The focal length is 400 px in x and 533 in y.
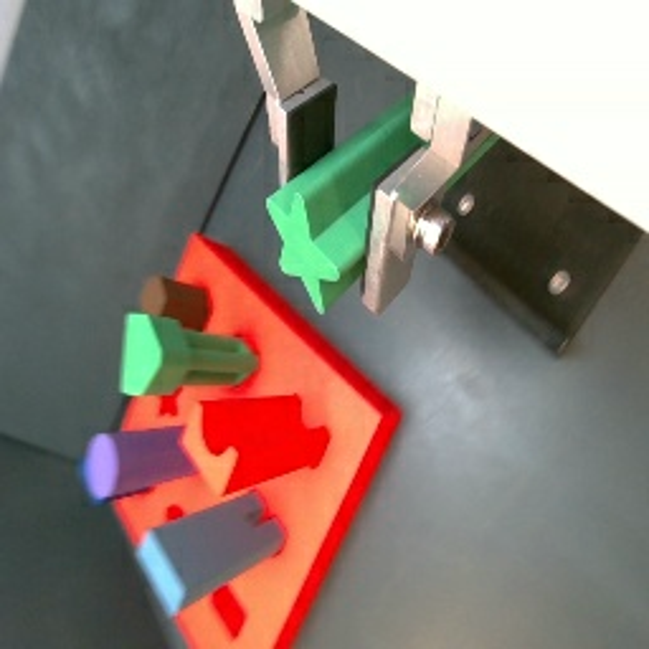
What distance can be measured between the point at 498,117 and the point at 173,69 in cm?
39.6

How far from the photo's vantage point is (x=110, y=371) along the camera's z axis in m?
0.475

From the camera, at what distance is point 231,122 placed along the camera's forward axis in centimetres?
41.1

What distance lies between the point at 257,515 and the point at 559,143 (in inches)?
11.62

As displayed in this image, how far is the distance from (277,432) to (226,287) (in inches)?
5.09

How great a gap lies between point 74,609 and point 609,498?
48.2cm

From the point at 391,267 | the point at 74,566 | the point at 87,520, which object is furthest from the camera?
the point at 87,520

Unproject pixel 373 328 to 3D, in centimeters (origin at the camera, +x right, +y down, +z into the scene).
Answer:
(4.8, 0.1, 33.7)

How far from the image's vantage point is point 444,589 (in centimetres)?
29.3

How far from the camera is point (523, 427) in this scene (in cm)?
27.5

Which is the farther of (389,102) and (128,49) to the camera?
(128,49)

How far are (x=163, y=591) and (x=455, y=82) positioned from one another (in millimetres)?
248

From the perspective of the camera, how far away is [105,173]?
16.04 inches

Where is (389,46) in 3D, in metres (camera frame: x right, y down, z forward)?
(0.015, -0.043, 0.081)

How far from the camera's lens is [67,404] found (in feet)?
1.572

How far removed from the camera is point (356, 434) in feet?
0.934

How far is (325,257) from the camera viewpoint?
0.132 meters

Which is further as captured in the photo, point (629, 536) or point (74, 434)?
point (74, 434)

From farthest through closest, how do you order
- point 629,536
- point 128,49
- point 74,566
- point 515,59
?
point 74,566 → point 128,49 → point 629,536 → point 515,59

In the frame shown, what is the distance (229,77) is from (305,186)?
1.050 feet

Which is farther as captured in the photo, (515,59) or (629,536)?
(629,536)

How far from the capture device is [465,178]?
300 mm

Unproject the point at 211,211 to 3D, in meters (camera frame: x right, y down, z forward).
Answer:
(-0.117, -0.097, 0.443)
